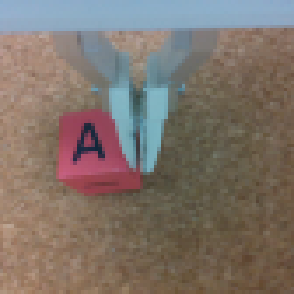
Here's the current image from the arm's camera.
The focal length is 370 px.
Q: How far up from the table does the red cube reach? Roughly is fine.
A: 0.05 m
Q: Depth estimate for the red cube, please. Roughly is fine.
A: 0.20 m
